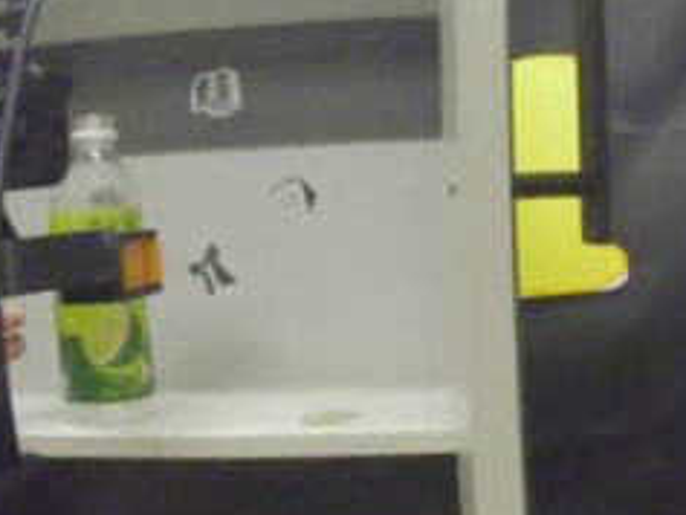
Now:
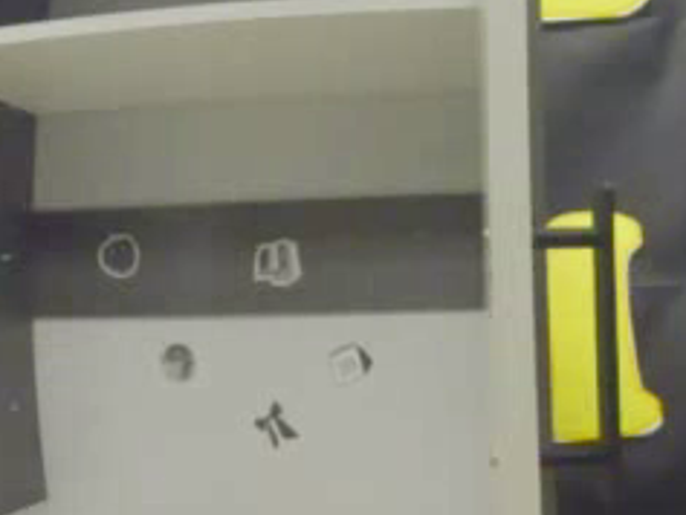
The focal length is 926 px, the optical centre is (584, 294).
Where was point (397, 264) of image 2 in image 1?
[346, 93]
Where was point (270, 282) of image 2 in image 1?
[208, 112]
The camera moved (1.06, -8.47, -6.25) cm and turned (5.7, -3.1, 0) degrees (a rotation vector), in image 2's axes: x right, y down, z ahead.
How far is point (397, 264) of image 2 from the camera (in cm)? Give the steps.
Match in image 1: (346, 93)
Lens distortion: too large to triangulate
Estimated depth ≈ 84.2 cm
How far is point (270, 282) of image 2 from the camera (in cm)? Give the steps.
Match in image 1: (208, 112)
Lens distortion: too large to triangulate
Estimated depth ≈ 83.7 cm
